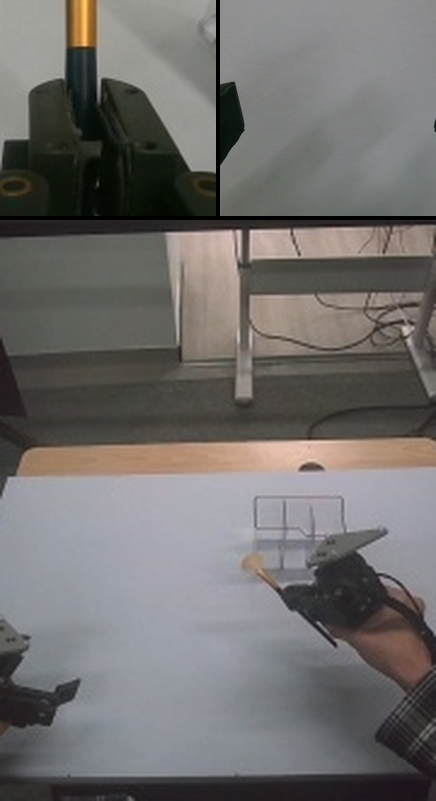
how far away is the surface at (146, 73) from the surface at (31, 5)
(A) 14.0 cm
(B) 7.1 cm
B
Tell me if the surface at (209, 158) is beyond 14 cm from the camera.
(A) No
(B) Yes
B
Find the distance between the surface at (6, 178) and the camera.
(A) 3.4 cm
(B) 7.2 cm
B
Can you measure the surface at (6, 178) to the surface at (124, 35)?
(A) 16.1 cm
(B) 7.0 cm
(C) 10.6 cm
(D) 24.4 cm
A
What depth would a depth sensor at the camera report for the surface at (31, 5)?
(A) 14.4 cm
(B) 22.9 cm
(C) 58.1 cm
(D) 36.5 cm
B
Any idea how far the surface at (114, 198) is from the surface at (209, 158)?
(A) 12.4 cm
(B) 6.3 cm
A
